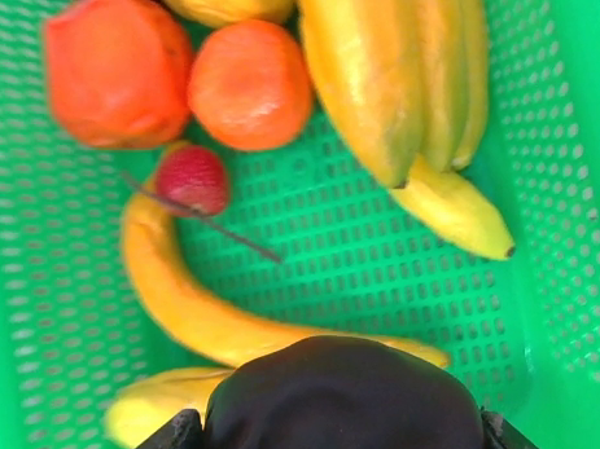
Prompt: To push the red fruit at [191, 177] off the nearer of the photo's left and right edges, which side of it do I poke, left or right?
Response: right

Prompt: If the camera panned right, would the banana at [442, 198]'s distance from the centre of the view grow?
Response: no

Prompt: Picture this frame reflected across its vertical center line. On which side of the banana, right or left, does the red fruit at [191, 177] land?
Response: right

